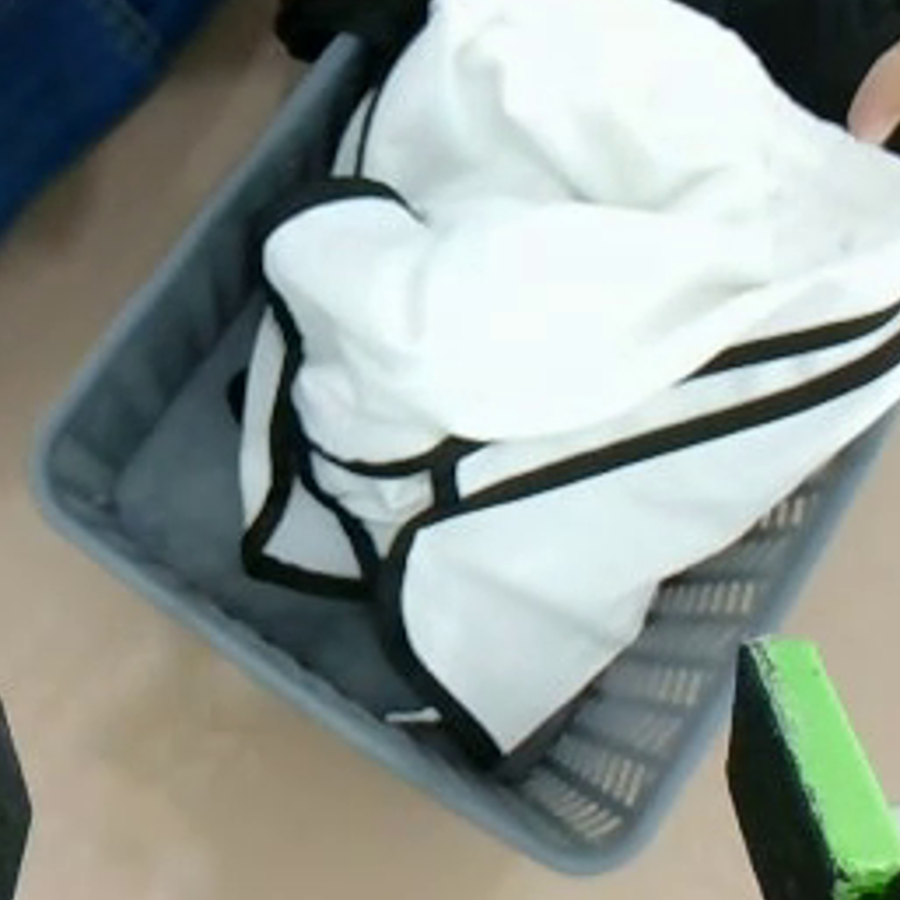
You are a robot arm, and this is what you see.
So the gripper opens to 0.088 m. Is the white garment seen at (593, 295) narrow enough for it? Nope.
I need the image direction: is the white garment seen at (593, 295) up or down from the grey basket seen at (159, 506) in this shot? Up.
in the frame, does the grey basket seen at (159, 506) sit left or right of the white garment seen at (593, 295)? Left.
